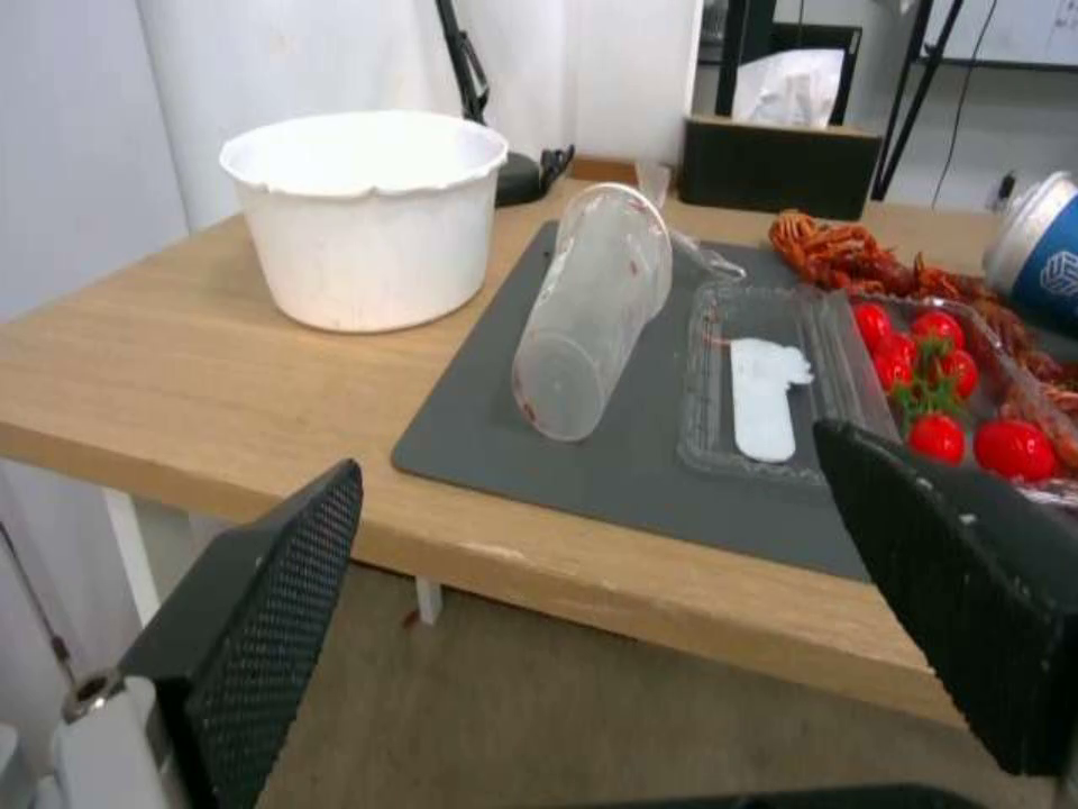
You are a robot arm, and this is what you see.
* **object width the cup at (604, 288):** 3 in.
